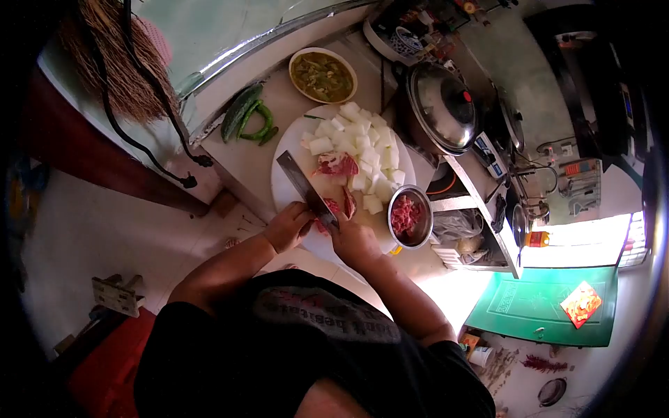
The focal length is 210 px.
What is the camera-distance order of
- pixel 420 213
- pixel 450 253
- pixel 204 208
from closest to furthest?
pixel 420 213 → pixel 204 208 → pixel 450 253

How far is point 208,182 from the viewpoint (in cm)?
78.5

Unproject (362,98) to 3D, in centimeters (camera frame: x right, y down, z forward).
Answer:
(8.7, -29.3, 56.1)

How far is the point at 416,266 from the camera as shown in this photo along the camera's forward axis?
1630 millimetres

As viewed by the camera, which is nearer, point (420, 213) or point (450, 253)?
point (420, 213)

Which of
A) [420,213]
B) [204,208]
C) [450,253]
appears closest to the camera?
[420,213]

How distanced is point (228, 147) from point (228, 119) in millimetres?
64

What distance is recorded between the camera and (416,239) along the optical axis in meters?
0.556

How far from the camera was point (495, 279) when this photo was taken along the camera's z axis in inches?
71.31

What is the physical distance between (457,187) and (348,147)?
0.816 metres

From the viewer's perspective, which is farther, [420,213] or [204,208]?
[204,208]

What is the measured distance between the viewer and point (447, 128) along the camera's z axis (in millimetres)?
596

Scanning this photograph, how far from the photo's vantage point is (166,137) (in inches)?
12.87

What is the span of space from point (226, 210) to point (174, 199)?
1.012 feet

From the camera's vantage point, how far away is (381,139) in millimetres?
531

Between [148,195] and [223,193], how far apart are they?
1.490 feet

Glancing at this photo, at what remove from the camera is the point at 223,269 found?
29.5 cm

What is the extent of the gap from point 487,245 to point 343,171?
147.3 cm

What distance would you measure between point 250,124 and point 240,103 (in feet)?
0.192

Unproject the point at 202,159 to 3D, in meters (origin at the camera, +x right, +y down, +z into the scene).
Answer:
(-0.296, -0.093, 0.417)

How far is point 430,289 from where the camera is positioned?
64.94 inches

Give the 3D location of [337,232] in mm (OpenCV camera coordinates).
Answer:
(8, 55, 366)
